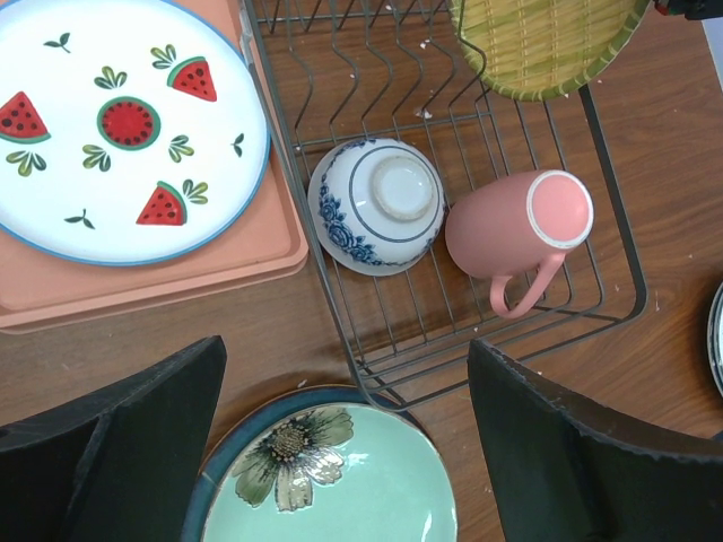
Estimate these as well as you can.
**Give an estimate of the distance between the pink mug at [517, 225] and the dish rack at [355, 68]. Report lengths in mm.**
218 millimeters.

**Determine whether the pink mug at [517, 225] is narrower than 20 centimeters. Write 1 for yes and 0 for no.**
1

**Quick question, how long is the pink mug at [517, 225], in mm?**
118 millimeters.

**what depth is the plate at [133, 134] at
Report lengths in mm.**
320 millimeters.

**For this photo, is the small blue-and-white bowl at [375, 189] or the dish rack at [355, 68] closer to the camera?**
The small blue-and-white bowl.

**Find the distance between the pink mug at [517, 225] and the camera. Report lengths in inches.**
12.2 inches.

